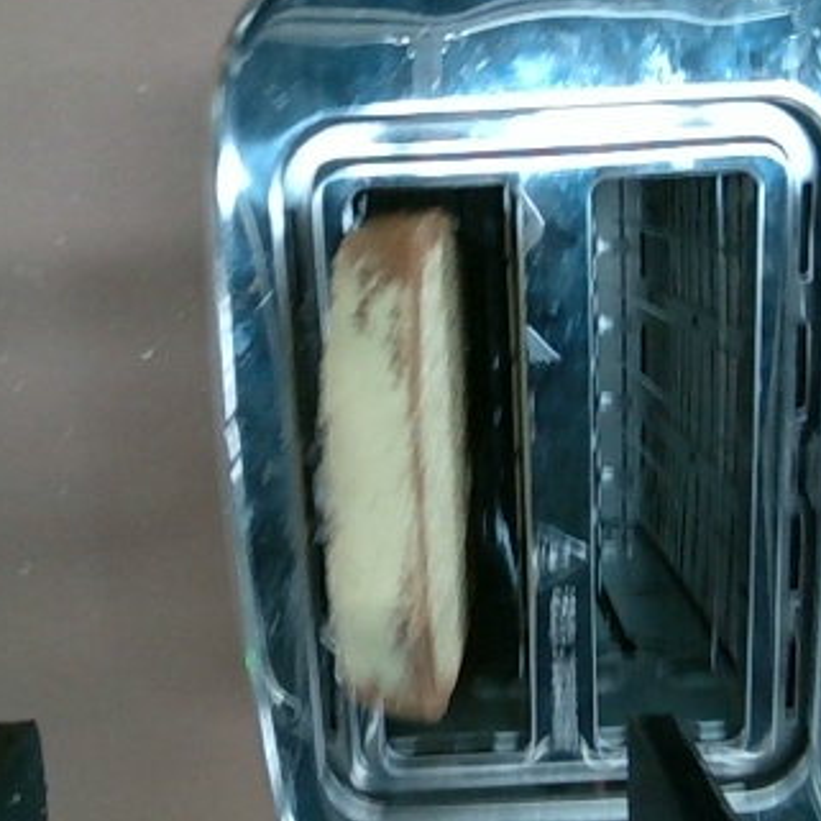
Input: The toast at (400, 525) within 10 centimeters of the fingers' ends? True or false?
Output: True.
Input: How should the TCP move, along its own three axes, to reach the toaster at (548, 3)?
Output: 4.1 centimeters right, 13.0 centimeters up, 5.0 centimeters forward.
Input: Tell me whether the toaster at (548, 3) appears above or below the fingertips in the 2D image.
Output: Above.
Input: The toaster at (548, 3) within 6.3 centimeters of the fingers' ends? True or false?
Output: False.
